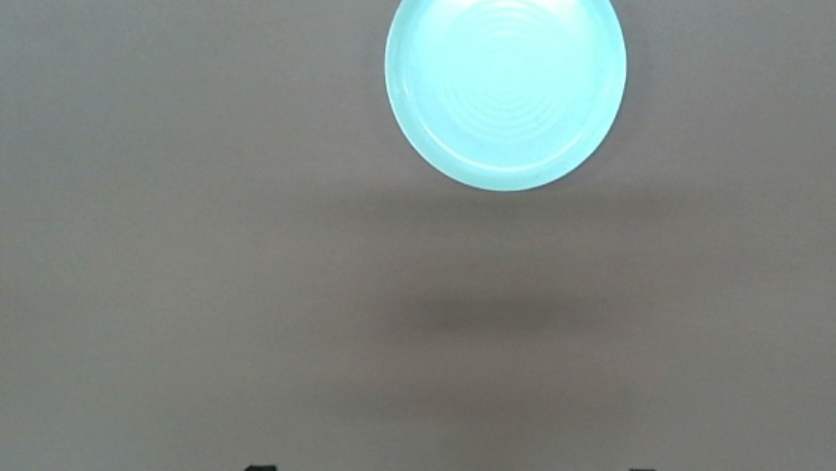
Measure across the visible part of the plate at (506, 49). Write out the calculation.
Actual span ≈ 18.6 cm
Edges: (386, 64), (625, 64)
Span in the image = 625 − 386 = 239 px
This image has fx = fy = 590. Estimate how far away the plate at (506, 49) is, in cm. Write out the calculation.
Distance = focal length × actual span / span in the image = 590 × 18.6 / 239 = 45.9 cm
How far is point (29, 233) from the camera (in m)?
0.527
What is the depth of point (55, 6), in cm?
46.1
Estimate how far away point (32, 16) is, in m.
0.464
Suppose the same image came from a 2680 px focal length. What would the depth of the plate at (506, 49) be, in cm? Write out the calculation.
Distance = focal length × actual span / span in the image = 2680 × 18.6 / 239 = 208.6 cm
